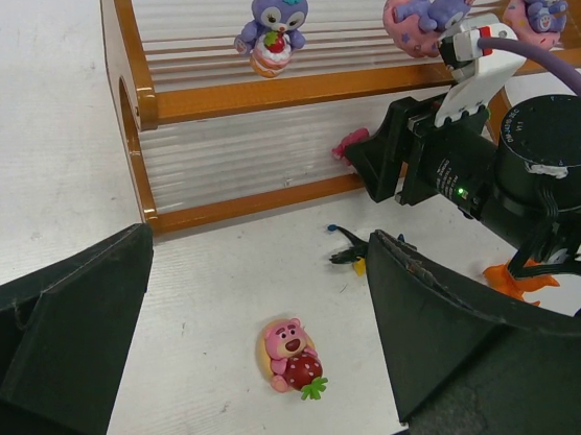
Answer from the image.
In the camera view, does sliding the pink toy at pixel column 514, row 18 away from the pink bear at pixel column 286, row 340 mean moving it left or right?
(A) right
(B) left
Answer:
(A) right
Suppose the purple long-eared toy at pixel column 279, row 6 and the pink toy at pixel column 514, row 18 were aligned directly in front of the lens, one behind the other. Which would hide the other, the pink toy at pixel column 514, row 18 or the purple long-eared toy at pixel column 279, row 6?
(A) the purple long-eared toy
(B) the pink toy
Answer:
(A) the purple long-eared toy
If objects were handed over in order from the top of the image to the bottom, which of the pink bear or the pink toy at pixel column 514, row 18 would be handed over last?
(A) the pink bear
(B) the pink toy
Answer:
(A) the pink bear
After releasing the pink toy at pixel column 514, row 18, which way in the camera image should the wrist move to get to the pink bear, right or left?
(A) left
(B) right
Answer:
(A) left
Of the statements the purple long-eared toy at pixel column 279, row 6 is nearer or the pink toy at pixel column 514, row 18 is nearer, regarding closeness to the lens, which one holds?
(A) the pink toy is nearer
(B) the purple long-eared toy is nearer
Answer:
(B) the purple long-eared toy is nearer
